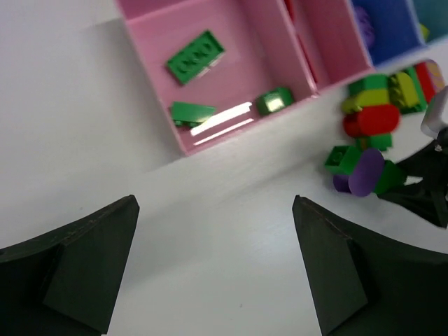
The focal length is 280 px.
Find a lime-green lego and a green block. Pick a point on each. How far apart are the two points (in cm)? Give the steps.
Lime-green lego: pixel (269, 103), depth ~ 31.0 cm
Green block: pixel (194, 59), depth ~ 31.2 cm
Difference in the image plane ~ 9.9 cm
Depth difference = 31.2 - 31.0 = 0.2 cm
Straight-line distance = sqrt(difference in the image plane**2 + depth difference**2) = sqrt(9.9**2 + 0.2**2) = 9.9 cm
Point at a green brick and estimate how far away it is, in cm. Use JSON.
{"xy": [374, 82], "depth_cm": 34.4}
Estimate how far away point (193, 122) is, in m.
0.298
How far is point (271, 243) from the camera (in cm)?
35.0
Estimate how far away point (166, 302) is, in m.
0.324
